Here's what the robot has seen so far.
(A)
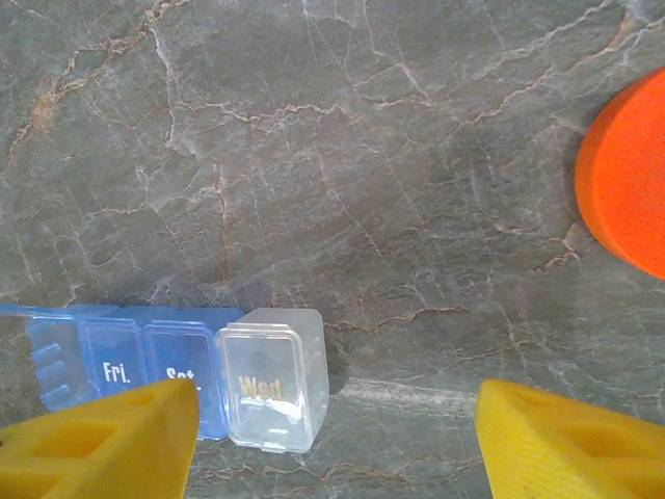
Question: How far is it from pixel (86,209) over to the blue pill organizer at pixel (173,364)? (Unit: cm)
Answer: Approximately 7.7 centimetres.

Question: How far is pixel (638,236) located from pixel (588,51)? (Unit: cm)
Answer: Straight line: 4.8 centimetres.

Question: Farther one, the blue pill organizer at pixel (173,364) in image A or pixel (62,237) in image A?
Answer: Farther: pixel (62,237) in image A

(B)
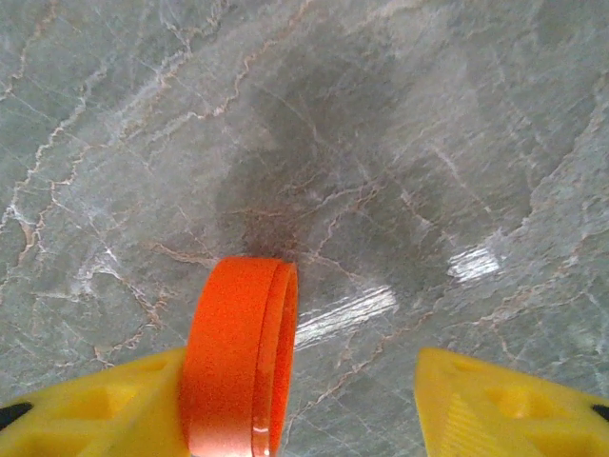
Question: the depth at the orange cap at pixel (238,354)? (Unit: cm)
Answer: The camera is 7.8 centimetres from the orange cap at pixel (238,354).

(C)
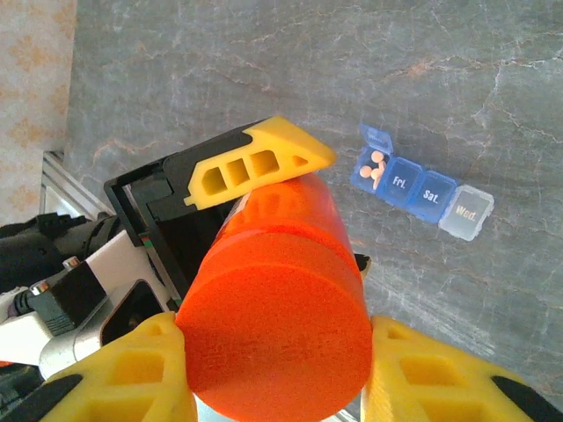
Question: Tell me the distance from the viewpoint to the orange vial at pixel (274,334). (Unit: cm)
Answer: Around 8.0 centimetres.

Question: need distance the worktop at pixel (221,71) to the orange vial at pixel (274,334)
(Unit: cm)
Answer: About 38.6 centimetres.

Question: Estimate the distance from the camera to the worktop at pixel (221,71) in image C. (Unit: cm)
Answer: About 40.7 centimetres from the camera.

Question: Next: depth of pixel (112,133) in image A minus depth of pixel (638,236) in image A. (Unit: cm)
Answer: Around 6.1 centimetres deeper.

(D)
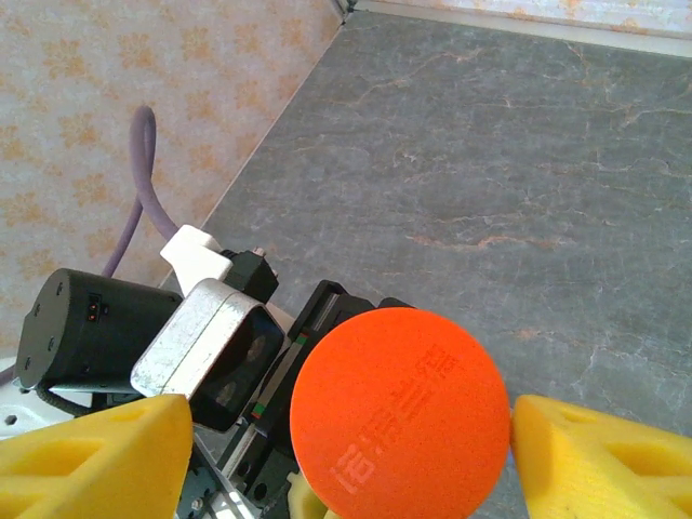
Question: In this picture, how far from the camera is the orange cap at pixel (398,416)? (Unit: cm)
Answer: Roughly 9.0 centimetres.

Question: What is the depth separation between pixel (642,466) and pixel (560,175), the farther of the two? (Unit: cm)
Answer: Roughly 39.9 centimetres farther from the camera.

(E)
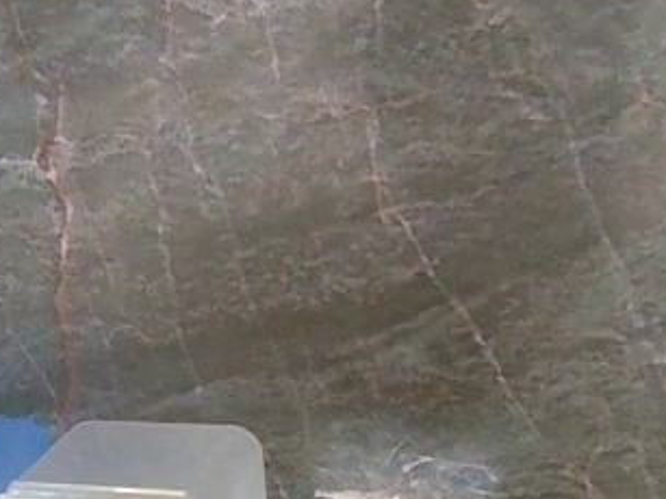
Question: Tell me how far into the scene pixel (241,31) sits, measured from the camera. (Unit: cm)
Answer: Somewhere near 9.3 centimetres.

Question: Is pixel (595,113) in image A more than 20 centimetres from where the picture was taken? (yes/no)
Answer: no

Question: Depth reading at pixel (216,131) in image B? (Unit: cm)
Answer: Pixel (216,131) in image B sits about 10.5 centimetres away.

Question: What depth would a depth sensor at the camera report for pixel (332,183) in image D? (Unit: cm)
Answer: Somewhere near 63.3 centimetres.

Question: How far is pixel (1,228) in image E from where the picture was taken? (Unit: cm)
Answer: Somewhere near 10.4 centimetres.

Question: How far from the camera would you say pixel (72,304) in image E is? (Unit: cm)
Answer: It's 10.5 centimetres away.

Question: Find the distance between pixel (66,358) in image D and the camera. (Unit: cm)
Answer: Pixel (66,358) in image D sits about 18.3 centimetres away.

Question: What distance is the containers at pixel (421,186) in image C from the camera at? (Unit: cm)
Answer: Somewhere near 28.5 centimetres.

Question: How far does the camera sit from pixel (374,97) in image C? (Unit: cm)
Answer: Estimated at 31.6 centimetres.

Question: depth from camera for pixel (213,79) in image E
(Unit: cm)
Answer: Roughly 9.5 centimetres from the viewpoint.

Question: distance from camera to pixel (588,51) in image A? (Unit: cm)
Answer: Around 10.0 centimetres.

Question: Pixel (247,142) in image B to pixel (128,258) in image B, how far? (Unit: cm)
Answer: My estimate is 5.7 centimetres.

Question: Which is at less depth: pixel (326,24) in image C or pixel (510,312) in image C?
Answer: Pixel (510,312) in image C is closest.

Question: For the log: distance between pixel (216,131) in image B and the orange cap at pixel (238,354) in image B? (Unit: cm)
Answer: About 6.1 centimetres apart.

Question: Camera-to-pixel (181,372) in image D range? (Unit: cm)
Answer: The camera is 12.7 centimetres from pixel (181,372) in image D.

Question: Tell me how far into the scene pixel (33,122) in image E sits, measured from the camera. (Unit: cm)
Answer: Approximately 10.0 centimetres.

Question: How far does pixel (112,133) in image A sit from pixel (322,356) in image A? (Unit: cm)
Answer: Approximately 11.2 centimetres.

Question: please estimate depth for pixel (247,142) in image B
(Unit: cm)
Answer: Close to 10.6 centimetres.

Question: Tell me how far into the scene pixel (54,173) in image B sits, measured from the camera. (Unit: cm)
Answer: Maybe 11.3 centimetres.

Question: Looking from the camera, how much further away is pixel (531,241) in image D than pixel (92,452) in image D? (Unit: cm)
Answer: Pixel (531,241) in image D is farther by 39.1 centimetres.

